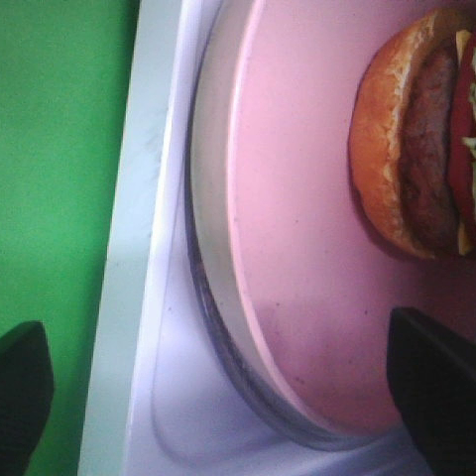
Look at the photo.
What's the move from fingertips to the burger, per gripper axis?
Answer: right by 8.0 centimetres, then up by 4.0 centimetres, then forward by 6.8 centimetres
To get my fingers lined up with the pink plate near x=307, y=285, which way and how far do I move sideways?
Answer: right by 3.8 centimetres
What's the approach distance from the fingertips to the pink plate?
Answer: ~6.9 centimetres
